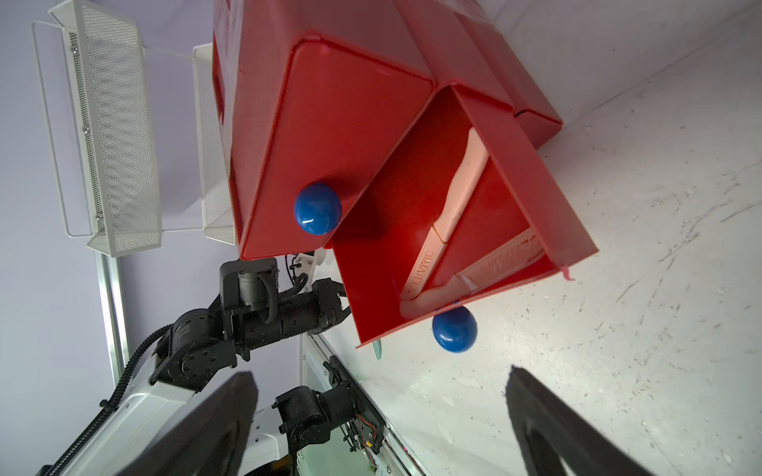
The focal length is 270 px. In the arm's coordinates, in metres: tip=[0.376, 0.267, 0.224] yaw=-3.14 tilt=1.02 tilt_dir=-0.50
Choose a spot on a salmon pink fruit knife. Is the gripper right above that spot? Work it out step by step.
Salmon pink fruit knife: at (461, 185)
Spot straight below the gripper: (590, 295)
Offset right in the image ~ -0.053 m
Offset up in the image ~ 0.079 m
Image right, in the arm's axes = (cos(yaw), sin(yaw)) = (cos(-3.14), sin(-3.14)) = (-1.000, -0.002)
Image up, in the arm's axes = (-sin(yaw), cos(yaw)) = (0.002, -1.000)
Move = offset right * image right + offset up * image up = -0.053 * (-1.000, -0.002) + 0.079 * (0.002, -1.000) = (0.053, -0.079) m
New position = tip + move = (0.376, 0.267) + (0.053, -0.079) = (0.429, 0.188) m
Distance to move = sqrt(0.053**2 + (-0.079)**2) = 0.095 m
Lined up (within 0.02 m)? 0.095 >= 0.02, so no
